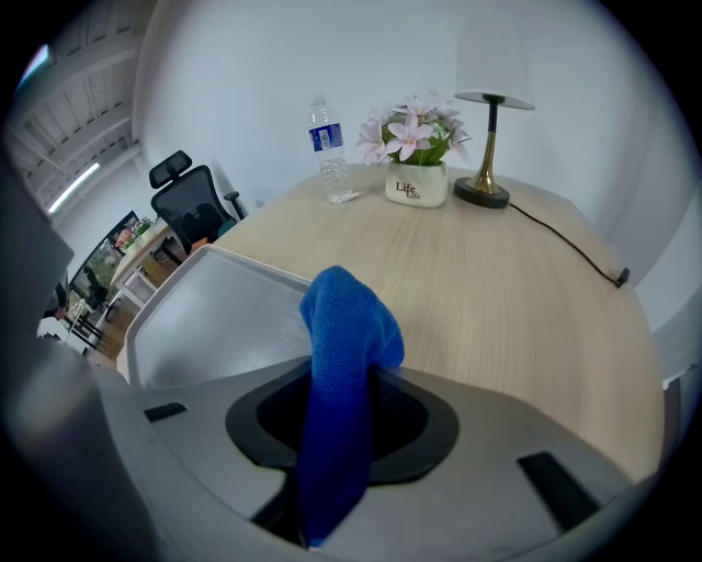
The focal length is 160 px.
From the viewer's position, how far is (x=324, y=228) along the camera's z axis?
29.0 centimetres

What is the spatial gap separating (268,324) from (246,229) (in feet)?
1.022

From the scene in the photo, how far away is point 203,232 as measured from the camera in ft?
3.429

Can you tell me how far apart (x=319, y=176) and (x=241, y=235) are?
398mm

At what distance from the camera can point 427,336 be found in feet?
0.448

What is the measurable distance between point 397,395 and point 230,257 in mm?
291

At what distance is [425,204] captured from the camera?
0.279 meters

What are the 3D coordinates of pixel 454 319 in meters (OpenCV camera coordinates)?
(0.103, 0.041, 0.141)

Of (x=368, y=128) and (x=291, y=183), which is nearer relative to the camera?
(x=368, y=128)

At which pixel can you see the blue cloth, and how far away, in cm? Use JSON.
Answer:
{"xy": [342, 357], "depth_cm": 8.1}

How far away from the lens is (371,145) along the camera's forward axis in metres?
0.219

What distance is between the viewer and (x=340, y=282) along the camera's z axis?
0.107 m

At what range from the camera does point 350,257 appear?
22.5 centimetres

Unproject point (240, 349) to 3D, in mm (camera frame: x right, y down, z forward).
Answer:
(-106, 71, 141)

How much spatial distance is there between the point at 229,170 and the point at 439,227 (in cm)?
152.0

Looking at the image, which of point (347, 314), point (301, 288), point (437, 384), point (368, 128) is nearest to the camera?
point (437, 384)

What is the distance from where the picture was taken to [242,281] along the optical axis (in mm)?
209

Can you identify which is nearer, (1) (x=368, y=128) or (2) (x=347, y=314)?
(2) (x=347, y=314)
